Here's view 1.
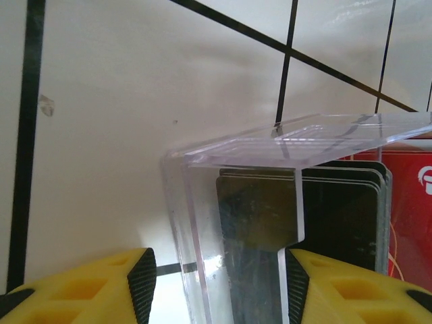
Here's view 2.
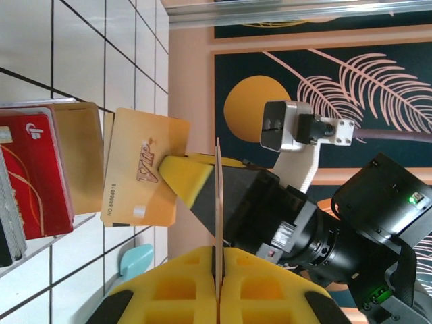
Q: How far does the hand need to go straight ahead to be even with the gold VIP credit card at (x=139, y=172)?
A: 10.5 cm.
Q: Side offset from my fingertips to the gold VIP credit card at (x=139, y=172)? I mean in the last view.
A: 5.8 cm to the left.
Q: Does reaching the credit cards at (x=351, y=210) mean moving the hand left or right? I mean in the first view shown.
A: Right.
